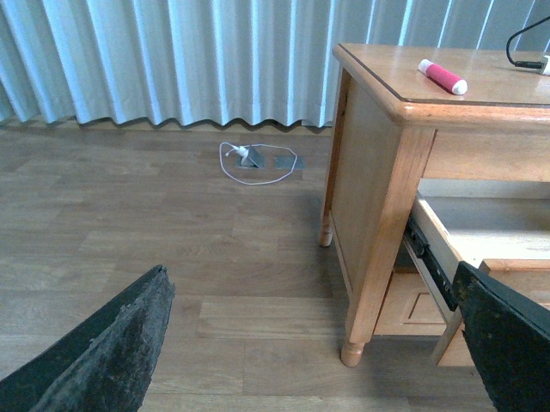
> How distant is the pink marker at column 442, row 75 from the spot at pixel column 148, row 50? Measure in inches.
52.3 inches
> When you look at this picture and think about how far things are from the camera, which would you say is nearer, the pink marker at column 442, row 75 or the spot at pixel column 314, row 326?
the pink marker at column 442, row 75
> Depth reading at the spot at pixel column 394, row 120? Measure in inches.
14.0 inches
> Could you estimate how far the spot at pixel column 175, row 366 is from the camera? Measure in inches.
25.1 inches
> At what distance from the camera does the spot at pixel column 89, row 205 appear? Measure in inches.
41.4 inches
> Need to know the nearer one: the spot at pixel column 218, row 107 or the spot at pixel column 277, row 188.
the spot at pixel column 277, row 188
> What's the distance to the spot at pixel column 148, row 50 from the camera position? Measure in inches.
55.0 inches
